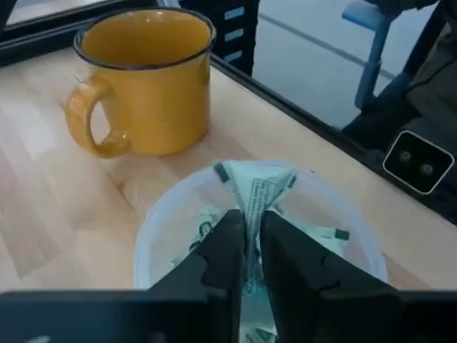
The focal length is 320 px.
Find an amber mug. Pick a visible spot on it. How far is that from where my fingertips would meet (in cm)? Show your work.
Where the fingertips would meet: at (252, 224), depth ~ 11.0 cm
Amber mug: at (145, 46), depth ~ 29.5 cm
Ahead = object depth - fingertip depth = 29.5 - 11.0 = 18.5 cm
Right of the fingertips ~ -8.2 cm
Down from the fingertips ~ -13.2 cm
Straight-line distance = sqrt(ahead**2 + right**2 + down**2) = sqrt(18.5**2 + (-8.2)**2 + (-13.2)**2) = 24.2 cm
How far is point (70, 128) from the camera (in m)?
0.236
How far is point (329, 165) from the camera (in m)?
0.289
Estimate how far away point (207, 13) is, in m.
0.538
